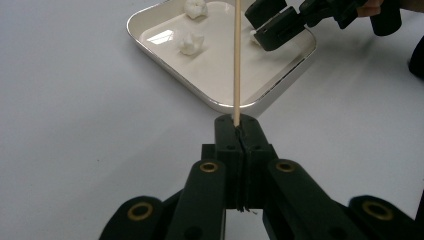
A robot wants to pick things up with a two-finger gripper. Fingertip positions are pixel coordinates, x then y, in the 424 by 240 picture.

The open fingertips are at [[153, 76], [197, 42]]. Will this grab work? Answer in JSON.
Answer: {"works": false, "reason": "blocked"}

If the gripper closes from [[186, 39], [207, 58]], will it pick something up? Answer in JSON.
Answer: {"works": true}

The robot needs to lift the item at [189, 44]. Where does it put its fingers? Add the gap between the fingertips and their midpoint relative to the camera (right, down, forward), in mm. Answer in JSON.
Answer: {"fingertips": [[177, 42], [206, 59]], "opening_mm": 36, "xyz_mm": [-20, -68, 212]}

